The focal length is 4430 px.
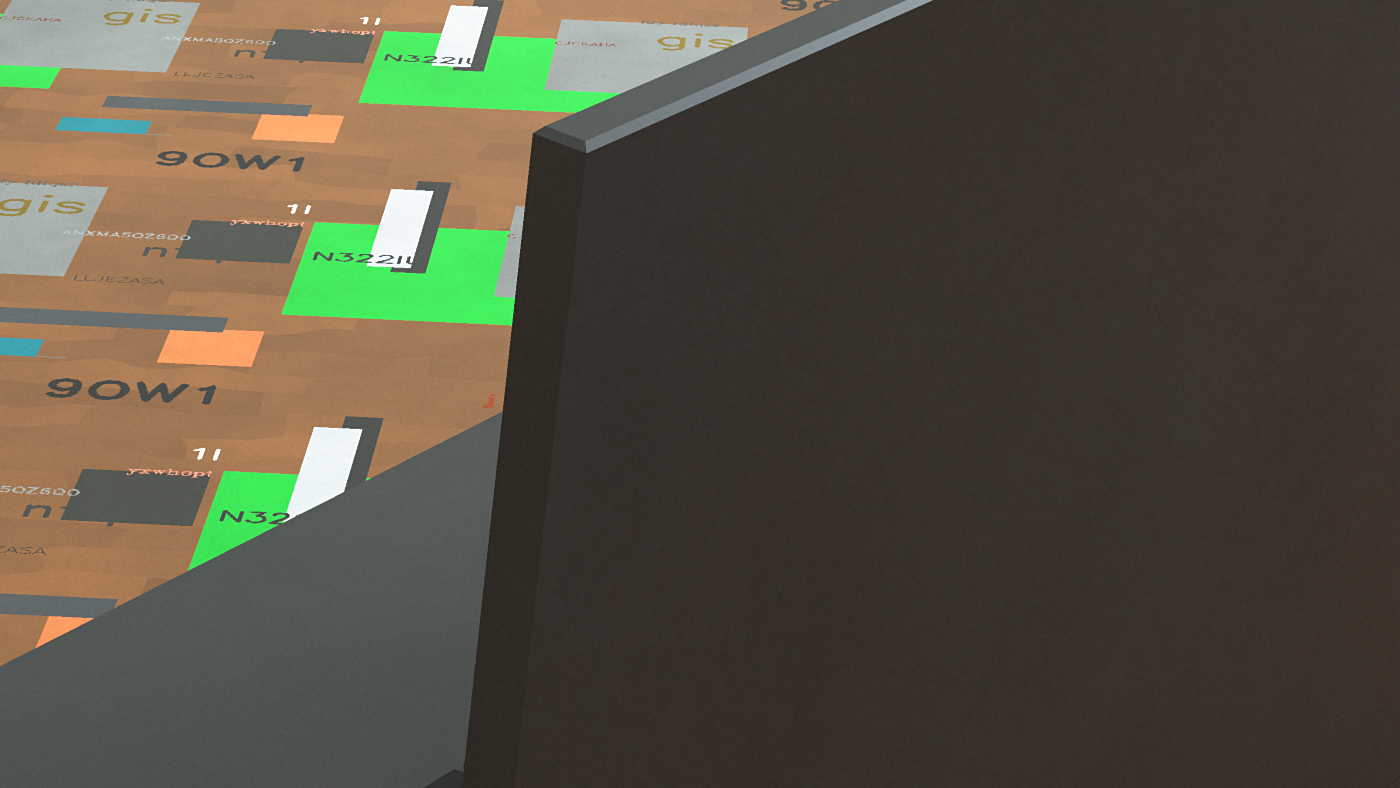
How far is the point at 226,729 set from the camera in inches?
33.99

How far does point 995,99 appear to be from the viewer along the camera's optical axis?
0.618 meters

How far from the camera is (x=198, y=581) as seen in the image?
0.926 m

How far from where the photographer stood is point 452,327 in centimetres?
109.6

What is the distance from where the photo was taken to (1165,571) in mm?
730

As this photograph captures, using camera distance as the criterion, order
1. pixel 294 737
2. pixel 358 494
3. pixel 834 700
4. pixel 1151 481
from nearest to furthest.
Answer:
pixel 834 700
pixel 1151 481
pixel 294 737
pixel 358 494

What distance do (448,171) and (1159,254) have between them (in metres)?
0.538

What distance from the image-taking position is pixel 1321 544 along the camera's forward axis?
788 millimetres

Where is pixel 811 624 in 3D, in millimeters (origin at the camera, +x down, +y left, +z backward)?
(33, -16, -625)

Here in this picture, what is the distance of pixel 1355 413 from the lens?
78.0cm

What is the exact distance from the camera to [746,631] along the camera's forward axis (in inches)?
23.97

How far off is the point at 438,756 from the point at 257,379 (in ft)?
0.738

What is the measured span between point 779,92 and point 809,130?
12mm

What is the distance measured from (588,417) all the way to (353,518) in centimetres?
41.1

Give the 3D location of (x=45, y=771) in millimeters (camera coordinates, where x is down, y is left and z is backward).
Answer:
(72, 125, -845)

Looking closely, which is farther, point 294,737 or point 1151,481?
point 294,737

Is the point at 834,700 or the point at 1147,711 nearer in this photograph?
the point at 834,700

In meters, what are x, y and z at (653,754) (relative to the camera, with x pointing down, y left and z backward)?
(0.049, 0.006, -0.598)

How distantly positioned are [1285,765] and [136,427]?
0.330 metres

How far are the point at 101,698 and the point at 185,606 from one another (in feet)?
0.148

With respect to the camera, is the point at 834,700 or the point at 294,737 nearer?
the point at 834,700

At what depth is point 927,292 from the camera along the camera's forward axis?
620mm

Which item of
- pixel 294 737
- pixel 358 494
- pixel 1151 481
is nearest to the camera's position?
pixel 1151 481
